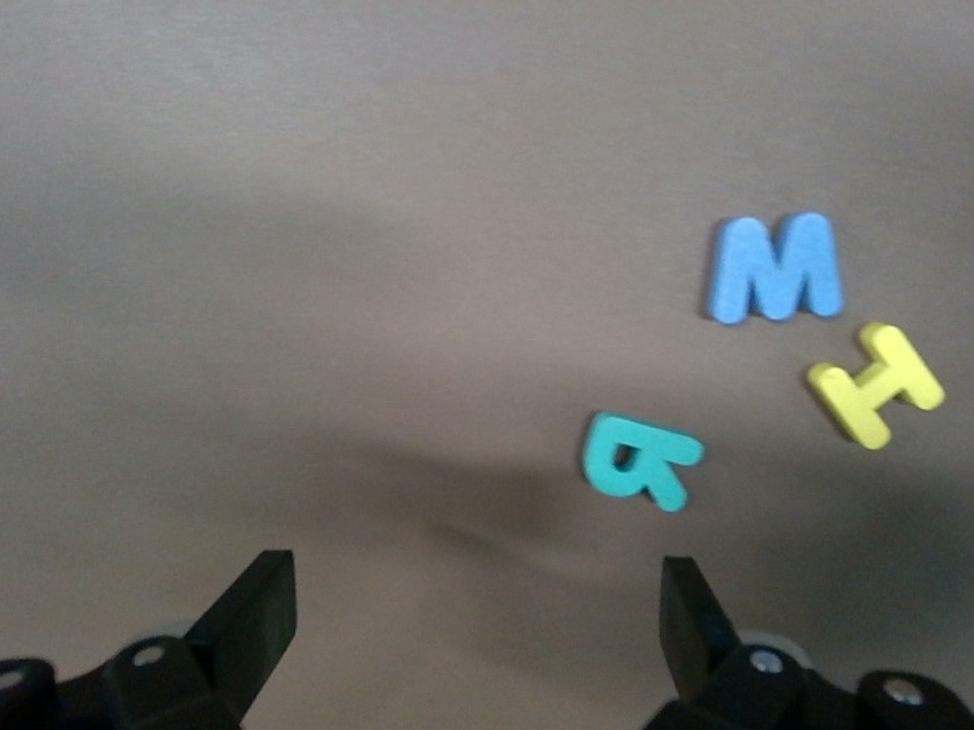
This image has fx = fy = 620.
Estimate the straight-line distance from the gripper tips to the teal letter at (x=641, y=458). Approximately 2.5 in
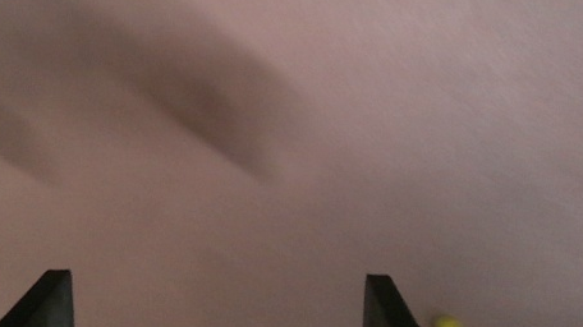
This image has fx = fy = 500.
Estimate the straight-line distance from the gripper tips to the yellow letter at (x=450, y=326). Approximately 5.6 in
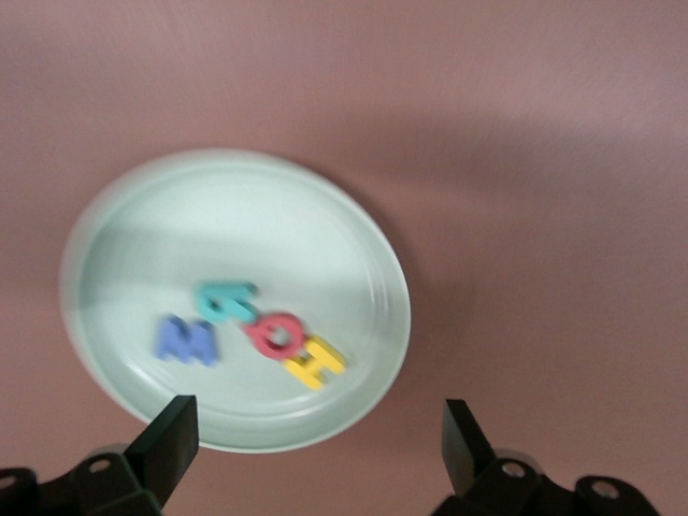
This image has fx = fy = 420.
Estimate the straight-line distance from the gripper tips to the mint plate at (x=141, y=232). Approximately 6.2 in
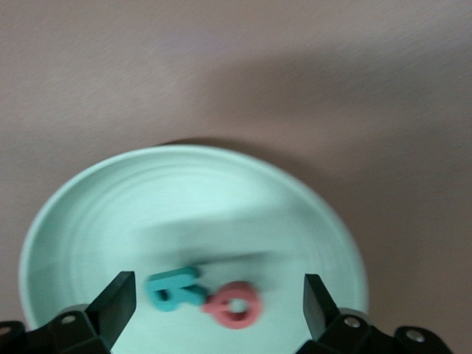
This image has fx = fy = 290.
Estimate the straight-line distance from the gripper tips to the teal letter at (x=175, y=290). Approximately 1.4 in
